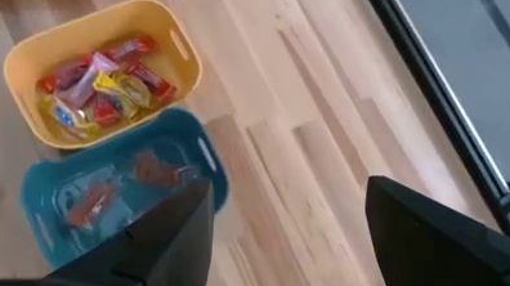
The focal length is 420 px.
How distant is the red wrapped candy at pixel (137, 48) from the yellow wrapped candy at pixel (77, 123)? 9.6 centimeters.
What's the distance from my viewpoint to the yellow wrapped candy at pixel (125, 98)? 40.2 centimeters.
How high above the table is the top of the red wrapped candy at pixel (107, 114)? 2.0 centimeters.
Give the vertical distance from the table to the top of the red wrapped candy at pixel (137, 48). 2.1 centimeters.
